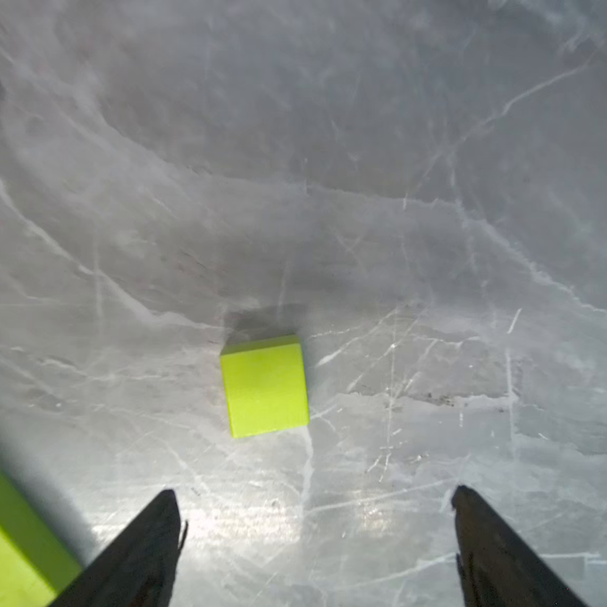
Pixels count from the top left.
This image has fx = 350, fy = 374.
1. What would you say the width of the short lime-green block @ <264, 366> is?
0.029 m
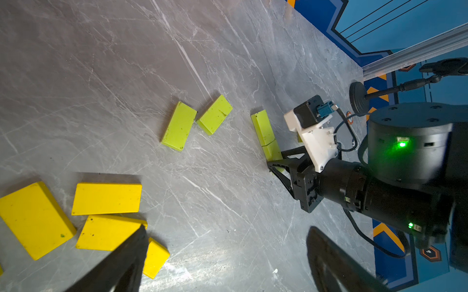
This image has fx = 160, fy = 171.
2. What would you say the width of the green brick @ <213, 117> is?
0.030 m
